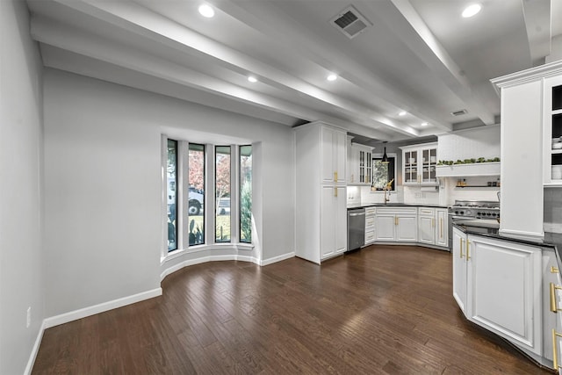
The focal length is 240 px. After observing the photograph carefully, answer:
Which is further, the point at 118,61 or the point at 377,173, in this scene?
the point at 377,173

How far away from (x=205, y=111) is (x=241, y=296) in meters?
2.65

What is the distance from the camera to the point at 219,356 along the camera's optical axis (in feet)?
6.52

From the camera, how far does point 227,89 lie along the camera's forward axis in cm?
301

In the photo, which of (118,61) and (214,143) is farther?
(214,143)

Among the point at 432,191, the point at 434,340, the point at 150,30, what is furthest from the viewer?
the point at 432,191

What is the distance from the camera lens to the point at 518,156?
224 cm

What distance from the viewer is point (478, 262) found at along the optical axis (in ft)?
7.27

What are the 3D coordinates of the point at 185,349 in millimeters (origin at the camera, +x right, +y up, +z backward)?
(-814, -1387, -2059)

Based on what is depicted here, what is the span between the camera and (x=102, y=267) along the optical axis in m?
2.70

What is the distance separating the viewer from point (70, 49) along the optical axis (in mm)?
2029

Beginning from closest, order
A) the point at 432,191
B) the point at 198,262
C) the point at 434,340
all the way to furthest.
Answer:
the point at 434,340
the point at 198,262
the point at 432,191

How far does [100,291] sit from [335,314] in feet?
8.57

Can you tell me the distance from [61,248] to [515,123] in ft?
15.2

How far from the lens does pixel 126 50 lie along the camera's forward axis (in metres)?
2.27

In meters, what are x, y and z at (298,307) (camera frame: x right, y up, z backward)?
(0.20, -1.38, -2.76)

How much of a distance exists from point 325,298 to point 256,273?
1.27 meters

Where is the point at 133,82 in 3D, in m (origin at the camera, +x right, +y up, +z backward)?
(-1.74, 1.24, -2.86)

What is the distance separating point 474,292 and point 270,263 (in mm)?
2911

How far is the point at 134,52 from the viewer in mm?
2311

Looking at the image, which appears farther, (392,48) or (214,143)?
(214,143)

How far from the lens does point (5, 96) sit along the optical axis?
1.36 m

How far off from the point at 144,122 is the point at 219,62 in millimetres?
1407
